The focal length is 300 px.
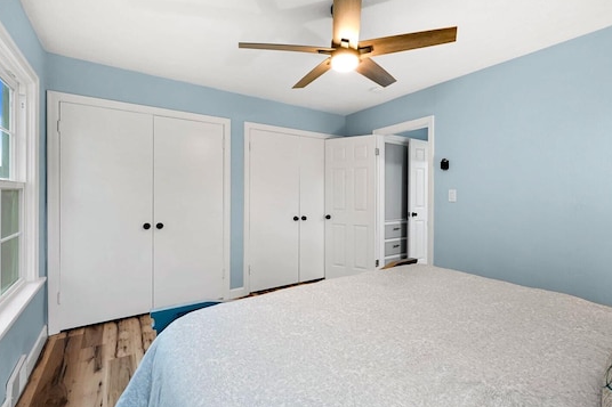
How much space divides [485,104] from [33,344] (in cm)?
396

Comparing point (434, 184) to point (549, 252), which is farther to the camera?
point (434, 184)

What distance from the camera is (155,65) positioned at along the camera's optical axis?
8.78 ft

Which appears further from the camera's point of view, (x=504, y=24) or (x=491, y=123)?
(x=491, y=123)

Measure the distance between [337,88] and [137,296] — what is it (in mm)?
2846

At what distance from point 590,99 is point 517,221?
39.5 inches

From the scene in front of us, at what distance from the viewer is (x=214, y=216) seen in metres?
3.28

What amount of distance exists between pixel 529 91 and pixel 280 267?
3.05m

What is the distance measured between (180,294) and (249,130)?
189 cm

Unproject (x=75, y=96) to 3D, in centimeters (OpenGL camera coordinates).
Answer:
(-192, 91, -260)

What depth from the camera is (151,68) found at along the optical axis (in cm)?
276

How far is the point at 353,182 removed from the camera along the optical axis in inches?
148

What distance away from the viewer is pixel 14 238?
6.71ft

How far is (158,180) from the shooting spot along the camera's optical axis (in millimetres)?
2979

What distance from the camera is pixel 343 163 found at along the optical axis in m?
3.87

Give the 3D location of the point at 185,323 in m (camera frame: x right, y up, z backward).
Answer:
(-0.49, -0.50, -1.30)

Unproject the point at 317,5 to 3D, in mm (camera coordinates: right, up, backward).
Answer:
(77, 1174, -1727)

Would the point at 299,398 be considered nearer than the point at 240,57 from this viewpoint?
Yes

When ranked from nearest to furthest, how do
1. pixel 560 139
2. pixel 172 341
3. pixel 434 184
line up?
pixel 172 341
pixel 560 139
pixel 434 184

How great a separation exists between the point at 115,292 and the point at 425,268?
267cm

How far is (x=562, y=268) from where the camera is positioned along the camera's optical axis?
84.8 inches

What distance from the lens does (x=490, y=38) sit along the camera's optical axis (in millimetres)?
2054

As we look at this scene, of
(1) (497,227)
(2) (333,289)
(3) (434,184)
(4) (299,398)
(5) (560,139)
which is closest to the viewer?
(4) (299,398)
